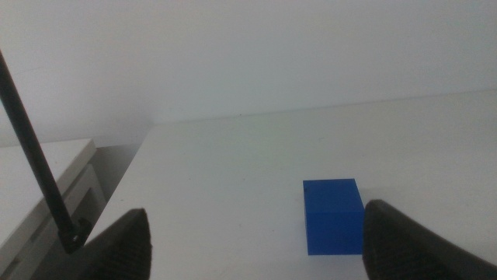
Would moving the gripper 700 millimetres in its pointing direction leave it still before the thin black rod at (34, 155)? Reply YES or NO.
NO
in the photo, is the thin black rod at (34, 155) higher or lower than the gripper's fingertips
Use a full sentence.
In the photo, the thin black rod at (34, 155) appears higher than the gripper's fingertips.
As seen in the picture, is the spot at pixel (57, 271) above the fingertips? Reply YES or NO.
NO.
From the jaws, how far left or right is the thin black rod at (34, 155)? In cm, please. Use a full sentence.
The off-center distance of the thin black rod at (34, 155) from the gripper centerline is 25.9 centimetres to the left.
